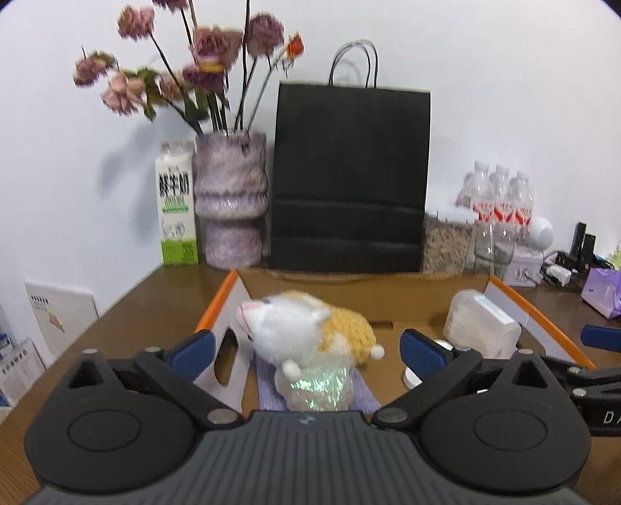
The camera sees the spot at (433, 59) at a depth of 458 millimeters.
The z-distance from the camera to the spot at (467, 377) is 77 millimeters.
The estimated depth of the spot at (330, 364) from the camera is 207 millimeters.
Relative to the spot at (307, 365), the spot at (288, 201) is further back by 271 millimeters.
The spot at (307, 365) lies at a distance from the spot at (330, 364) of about 20 millimeters.
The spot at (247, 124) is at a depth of 513 millimeters.
